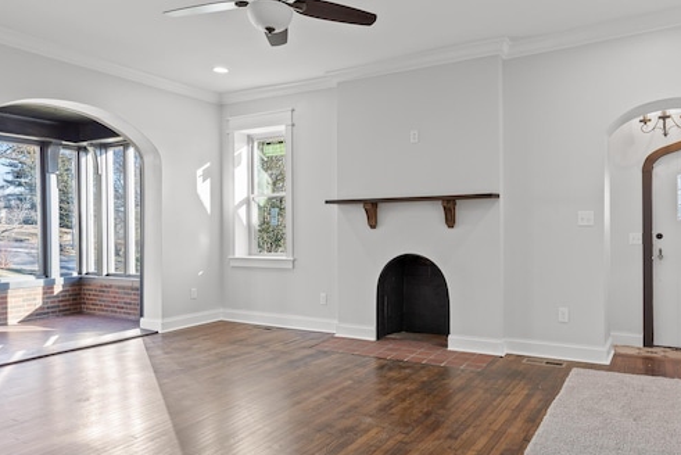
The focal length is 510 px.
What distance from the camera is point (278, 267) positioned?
6.13 meters

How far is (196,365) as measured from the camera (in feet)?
14.4

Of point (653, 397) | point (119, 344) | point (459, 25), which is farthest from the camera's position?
point (119, 344)

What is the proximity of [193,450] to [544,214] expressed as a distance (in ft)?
10.9

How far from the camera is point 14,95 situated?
4580 millimetres

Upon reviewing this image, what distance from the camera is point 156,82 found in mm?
5749

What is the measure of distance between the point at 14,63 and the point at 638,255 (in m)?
5.94

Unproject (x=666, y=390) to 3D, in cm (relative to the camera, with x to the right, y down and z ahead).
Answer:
(225, 112, 336)

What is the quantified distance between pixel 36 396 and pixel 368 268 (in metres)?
2.97

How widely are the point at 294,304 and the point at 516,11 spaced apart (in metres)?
3.84

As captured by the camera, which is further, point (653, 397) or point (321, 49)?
point (321, 49)

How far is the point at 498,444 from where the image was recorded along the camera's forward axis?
2632 mm

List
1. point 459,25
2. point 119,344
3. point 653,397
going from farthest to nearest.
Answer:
point 119,344 → point 459,25 → point 653,397

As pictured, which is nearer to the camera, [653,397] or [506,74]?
[653,397]

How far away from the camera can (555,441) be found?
2.62 metres

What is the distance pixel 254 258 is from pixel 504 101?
3.43m

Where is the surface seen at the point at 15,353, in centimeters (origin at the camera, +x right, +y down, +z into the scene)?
(-301, 117, 497)

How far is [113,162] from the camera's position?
24.4 feet

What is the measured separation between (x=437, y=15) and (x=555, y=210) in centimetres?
192

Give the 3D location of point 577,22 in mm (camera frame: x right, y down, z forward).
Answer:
(1933, -1665, 4033)

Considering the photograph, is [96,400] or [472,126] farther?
[472,126]

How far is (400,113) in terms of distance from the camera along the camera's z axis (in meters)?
5.05

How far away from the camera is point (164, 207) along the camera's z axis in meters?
5.92
